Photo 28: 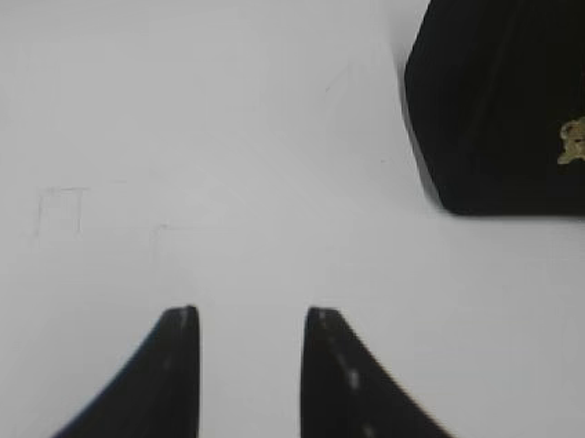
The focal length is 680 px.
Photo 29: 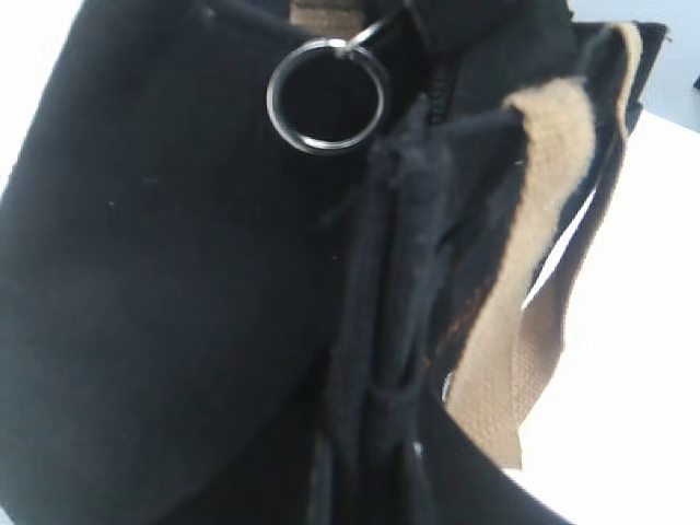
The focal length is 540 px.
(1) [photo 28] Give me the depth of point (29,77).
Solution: Approximately 0.520 m.
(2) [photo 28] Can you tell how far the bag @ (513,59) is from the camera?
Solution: Approximately 0.403 m.
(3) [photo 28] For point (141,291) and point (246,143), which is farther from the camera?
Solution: Point (246,143).
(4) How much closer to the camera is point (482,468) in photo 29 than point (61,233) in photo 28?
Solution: 0.362 m.
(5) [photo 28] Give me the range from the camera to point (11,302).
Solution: Approximately 0.402 m.
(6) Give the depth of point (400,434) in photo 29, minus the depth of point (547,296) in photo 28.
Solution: -0.359 m.
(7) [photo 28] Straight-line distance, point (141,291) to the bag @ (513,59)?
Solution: Approximately 0.261 m.
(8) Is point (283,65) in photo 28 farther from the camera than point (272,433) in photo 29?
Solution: Yes.
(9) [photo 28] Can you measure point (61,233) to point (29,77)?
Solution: Approximately 0.159 m.
